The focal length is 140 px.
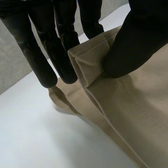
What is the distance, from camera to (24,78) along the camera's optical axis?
633mm

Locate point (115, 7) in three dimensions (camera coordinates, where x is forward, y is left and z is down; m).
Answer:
(0.885, -0.205, -0.493)

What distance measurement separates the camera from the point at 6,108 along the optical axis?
1.572 ft

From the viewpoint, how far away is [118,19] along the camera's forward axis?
0.762 m

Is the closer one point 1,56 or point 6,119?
point 6,119

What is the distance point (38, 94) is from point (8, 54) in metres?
0.286

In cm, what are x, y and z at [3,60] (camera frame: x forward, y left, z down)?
(59.2, 34.9, -10.1)

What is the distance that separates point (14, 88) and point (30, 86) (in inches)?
4.56

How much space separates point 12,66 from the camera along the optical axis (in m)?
0.617

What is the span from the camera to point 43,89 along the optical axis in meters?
0.462

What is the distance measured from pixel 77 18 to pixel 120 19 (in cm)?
23.6

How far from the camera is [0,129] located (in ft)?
1.259

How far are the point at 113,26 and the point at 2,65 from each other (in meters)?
0.565

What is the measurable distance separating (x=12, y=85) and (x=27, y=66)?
111 millimetres

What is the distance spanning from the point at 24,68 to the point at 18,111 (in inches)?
11.14

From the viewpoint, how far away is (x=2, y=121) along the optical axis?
415 mm

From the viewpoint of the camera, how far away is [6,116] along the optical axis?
1.427 ft

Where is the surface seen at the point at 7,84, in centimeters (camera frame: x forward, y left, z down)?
(62.0, 34.8, 0.2)

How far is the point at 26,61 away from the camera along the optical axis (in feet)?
2.114
